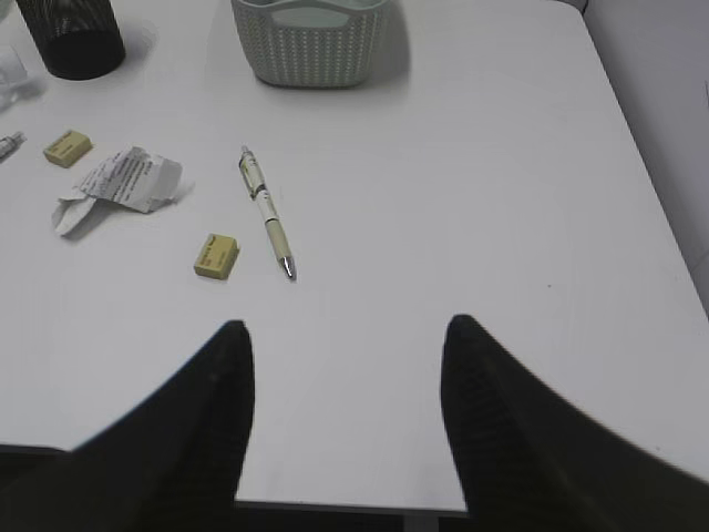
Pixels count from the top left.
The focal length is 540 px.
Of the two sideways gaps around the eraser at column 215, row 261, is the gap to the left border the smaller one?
yes

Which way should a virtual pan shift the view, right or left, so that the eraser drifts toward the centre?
left

